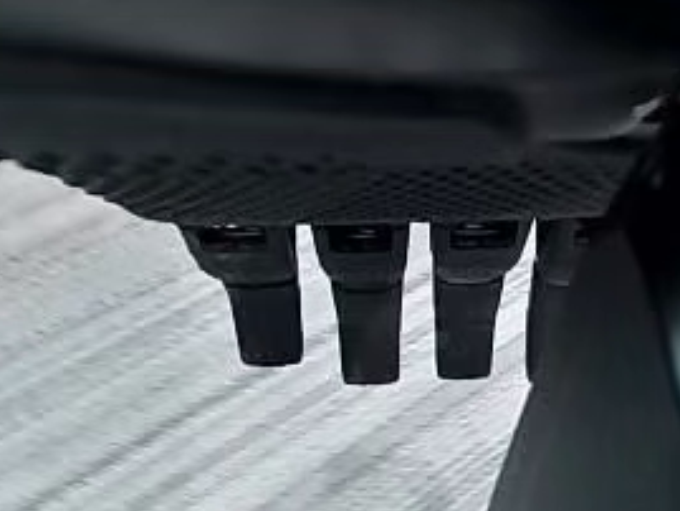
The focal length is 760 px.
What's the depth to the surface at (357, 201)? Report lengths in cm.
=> approximately 8.6 centimeters
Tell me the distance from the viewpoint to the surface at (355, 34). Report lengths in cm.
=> approximately 5.9 centimeters
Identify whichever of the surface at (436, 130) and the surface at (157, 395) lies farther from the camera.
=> the surface at (157, 395)
